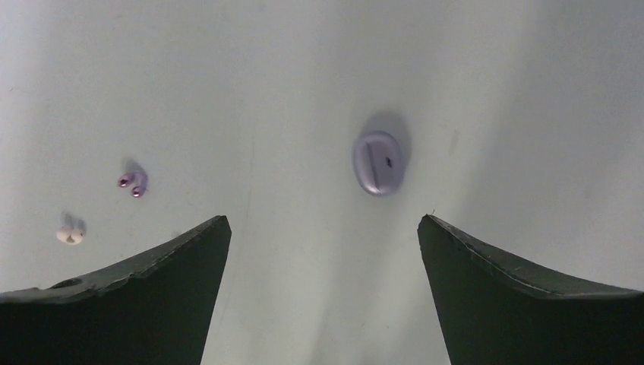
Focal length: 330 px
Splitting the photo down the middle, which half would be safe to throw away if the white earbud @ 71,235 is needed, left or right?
Right.
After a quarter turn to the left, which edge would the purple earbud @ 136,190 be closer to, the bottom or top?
Bottom.
